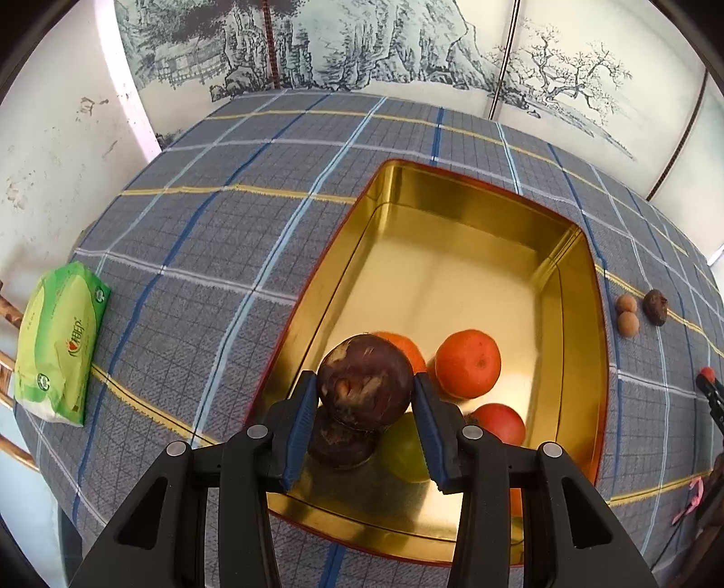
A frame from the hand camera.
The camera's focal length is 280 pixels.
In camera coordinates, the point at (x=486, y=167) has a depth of 284 millimeters.
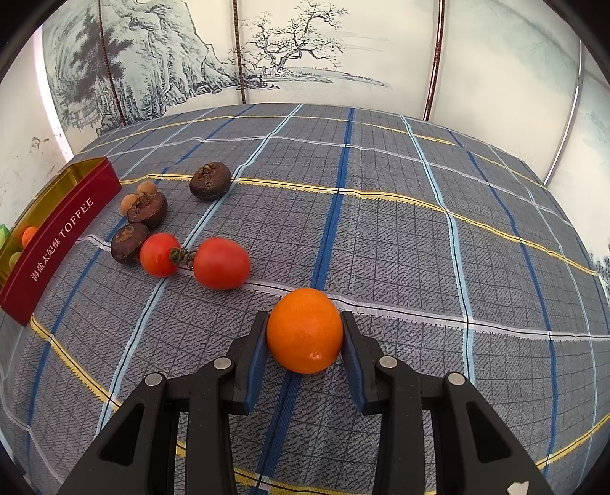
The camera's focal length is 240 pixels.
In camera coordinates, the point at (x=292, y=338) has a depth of 96 millimeters.
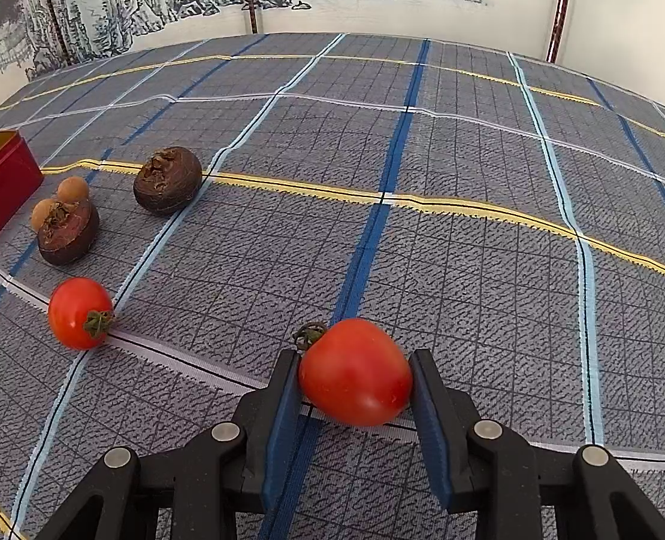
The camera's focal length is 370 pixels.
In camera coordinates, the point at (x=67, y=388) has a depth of 125 millimeters.
